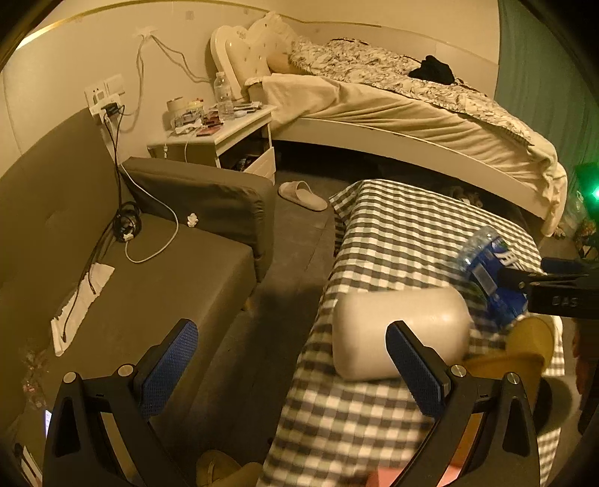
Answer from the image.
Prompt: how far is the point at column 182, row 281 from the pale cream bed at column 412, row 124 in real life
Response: 109.5 centimeters

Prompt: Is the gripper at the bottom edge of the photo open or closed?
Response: The gripper is open.

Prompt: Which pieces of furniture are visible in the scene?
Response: A bed, a sofa, a bedside table and a cloth-covered table.

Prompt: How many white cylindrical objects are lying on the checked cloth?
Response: There is one white cylindrical object on the checked cloth.

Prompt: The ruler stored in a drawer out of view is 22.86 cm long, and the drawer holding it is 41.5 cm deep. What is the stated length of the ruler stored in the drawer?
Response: The ruler is stated to be 22.86 cm long.

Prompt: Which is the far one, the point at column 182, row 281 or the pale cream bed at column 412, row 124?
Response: the pale cream bed at column 412, row 124

